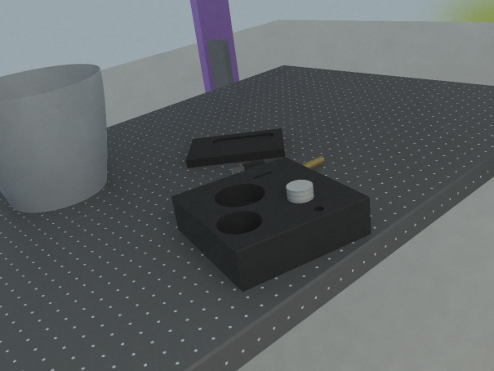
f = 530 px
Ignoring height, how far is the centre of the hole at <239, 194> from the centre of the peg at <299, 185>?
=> 0.058 metres.
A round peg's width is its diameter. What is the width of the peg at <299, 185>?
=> 0.023 metres.
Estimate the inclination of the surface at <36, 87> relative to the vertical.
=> 7°.
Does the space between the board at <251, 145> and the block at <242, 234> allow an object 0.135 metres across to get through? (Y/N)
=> N.
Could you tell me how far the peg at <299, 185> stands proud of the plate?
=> 0.011 metres.
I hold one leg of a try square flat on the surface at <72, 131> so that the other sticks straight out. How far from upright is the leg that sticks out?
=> 81°.
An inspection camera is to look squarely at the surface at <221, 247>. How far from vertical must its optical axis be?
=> 90°.
